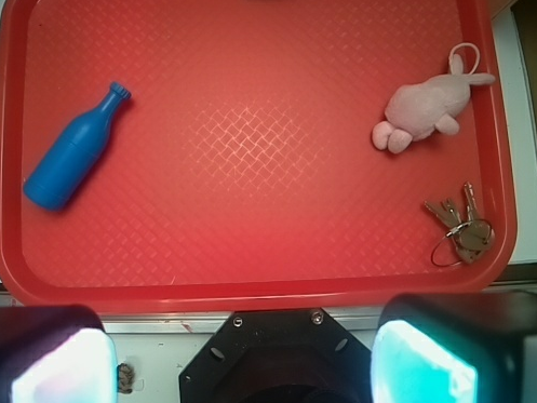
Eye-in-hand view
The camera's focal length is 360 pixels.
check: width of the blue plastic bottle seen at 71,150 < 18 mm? No
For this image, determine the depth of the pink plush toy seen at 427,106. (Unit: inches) 10.1 in
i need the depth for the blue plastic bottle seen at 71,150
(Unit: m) 0.269 m
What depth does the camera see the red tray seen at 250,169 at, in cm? 28.7 cm
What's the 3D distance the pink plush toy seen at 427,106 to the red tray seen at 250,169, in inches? 5.5 in
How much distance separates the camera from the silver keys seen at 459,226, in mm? 271 mm
